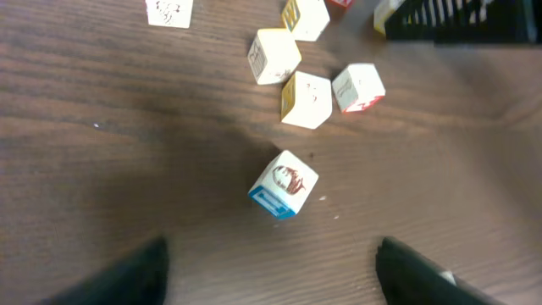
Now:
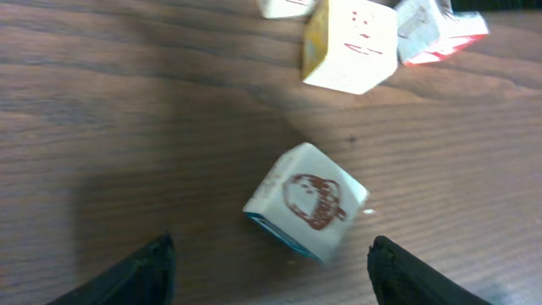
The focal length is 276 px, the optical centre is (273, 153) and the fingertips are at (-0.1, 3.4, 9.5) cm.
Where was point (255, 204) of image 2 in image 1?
[256, 184]
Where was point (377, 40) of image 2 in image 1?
[321, 97]
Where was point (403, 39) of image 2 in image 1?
[340, 97]
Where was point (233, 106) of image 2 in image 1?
[239, 134]
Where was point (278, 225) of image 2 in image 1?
[270, 191]
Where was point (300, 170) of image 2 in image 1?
[281, 164]
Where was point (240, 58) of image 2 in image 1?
[243, 106]
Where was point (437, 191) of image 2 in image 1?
[365, 189]
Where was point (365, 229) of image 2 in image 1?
[321, 208]
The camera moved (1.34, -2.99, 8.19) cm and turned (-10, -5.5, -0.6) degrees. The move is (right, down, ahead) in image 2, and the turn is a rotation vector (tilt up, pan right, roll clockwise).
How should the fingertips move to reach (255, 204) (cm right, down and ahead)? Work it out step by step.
Same point in image 1: (256, 184)
Lens distortion: small
With the camera's turn undone = (256, 184) rotated by (10, 5.5, 0.6) degrees = (283, 136)
Parallax in y = 136 − 204 = -68 px
Pixels from centre = 136 − 153 = -17 px
Depth = (focal length × move down − pixels from centre × move ahead) / parallax = (276 × (-2.99) − (-17) × 8.19) / (-68) = (-825.24 − (-139.23)) / (-68) = -686.01 / (-68) = 10.1 cm
Right of the camera = (x − centre x) × depth / focal length = (255 − 273) × 10.1 / 276 = -0.7 cm
Down from the camera = (y − centre y) × depth / focal length = (204 − 153) × 10.1 / 276 = 1.9 cm
Offset = (right, down, depth) − fingertips = (-0.7, 1.9, 10.1) − (-0.1, 3.4, 9.5) = (-0.6, -1.5, 0.6) cm
Would the fingertips close on that exact spot? maybe
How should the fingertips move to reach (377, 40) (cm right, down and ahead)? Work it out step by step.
Same point in image 1: (321, 97)
Lens distortion: small
With the camera's turn undone = (321, 97) rotated by (10, 5.5, 0.6) degrees = (353, 43)
Parallax in x = 353 − 377 = -24 px
Pixels from centre = 353 − 273 = 80 px
Depth = (focal length × move right − pixels from centre × move ahead) / parallax = (276 × 1.34 − 80 × 8.19) / (-24) = (369.84 − 655.2) / (-24) = -285.36 / (-24) = 11.9 cm
Right of the camera = (x − centre x) × depth / focal length = (377 − 273) × 11.9 / 276 = 4.5 cm
Down from the camera = (y − centre y) × depth / focal length = (40 − 153) × 11.9 / 276 = -4.9 cm
Offset = (right, down, depth) − fingertips = (4.5, -4.9, 11.9) − (-0.1, 3.4, 9.5) = (4.6, -8.3, 2.4) cm
Would the fingertips close on that exact spot? no
